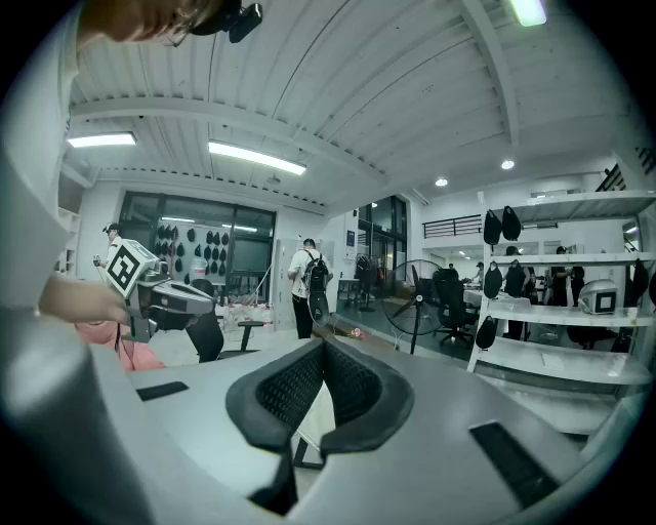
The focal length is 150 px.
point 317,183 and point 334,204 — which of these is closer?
point 317,183

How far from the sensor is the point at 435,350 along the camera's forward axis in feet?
5.54

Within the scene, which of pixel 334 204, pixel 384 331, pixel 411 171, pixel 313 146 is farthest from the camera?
pixel 334 204

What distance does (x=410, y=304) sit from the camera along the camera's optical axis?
1502 mm

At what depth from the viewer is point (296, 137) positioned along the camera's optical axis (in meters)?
1.53

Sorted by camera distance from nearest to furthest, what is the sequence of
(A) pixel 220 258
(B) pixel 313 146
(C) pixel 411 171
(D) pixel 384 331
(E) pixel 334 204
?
(B) pixel 313 146 < (C) pixel 411 171 < (D) pixel 384 331 < (A) pixel 220 258 < (E) pixel 334 204

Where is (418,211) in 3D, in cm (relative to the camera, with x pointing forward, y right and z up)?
(604.4, 407.1, 212.9)

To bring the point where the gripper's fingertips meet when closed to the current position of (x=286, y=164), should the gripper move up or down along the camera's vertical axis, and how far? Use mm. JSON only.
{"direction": "up", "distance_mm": 1230}

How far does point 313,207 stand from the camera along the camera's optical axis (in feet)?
11.67

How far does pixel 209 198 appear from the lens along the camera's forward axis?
2623 mm

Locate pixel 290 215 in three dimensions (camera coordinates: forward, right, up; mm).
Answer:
(3360, -789, 998)

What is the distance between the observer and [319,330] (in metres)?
2.74

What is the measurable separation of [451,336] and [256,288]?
376.1cm

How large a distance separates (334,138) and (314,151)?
323 millimetres

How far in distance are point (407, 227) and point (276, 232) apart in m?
5.32

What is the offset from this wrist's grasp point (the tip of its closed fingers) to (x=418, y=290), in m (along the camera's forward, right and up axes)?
(1.344, 0.969, -0.262)

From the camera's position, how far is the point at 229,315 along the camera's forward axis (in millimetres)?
2472

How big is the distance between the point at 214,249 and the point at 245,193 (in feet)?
4.32

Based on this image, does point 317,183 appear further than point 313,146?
Yes

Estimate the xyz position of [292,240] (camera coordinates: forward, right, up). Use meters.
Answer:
(3.079, -0.669, 0.401)

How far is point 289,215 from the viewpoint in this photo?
3352 mm

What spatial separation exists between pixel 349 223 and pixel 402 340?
3.19 meters

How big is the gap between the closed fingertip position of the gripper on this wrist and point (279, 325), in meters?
3.13

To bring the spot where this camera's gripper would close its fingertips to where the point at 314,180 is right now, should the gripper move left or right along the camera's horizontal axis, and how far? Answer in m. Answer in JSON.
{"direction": "left", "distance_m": 0.207}

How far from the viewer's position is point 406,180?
213.2cm

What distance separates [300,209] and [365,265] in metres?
2.45

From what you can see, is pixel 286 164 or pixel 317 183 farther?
pixel 317 183
